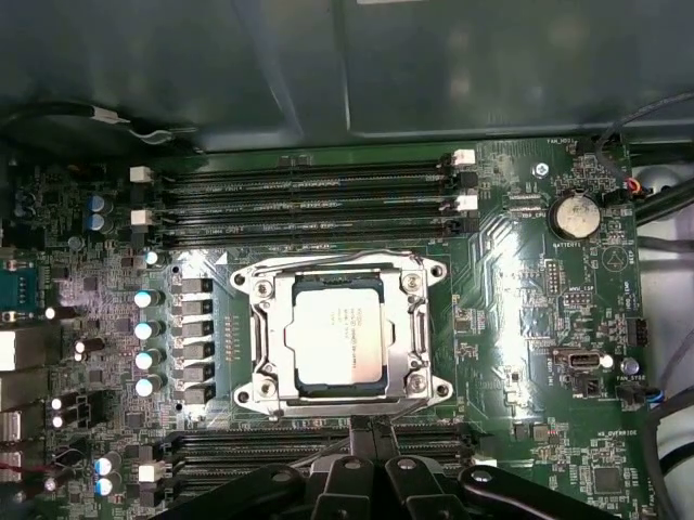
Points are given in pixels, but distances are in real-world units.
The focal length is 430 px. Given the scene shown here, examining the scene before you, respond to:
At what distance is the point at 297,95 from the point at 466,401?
153 mm

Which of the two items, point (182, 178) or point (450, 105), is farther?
point (182, 178)

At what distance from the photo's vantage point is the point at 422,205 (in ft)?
0.665

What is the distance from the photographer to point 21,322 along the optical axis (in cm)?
19.9

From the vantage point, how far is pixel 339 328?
0.643 ft

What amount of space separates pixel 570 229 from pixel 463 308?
6.1 cm

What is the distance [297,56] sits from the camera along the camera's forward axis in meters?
0.132

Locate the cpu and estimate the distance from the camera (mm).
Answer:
(339, 341), 196 mm

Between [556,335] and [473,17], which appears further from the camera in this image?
[556,335]

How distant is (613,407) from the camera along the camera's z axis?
0.650 ft

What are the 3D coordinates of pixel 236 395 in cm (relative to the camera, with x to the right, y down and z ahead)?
(-5.2, 6.2, 20.2)

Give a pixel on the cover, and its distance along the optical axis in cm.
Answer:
[344,280], 20.1 cm

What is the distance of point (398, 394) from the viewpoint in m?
0.194

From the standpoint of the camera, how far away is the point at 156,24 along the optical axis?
115 mm

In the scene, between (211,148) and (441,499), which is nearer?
(441,499)

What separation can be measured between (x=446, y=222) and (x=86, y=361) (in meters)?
0.185

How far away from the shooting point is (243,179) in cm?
20.8

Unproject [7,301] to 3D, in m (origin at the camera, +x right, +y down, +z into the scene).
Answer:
(-0.160, 0.017, 0.199)

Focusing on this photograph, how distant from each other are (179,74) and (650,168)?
0.227 metres
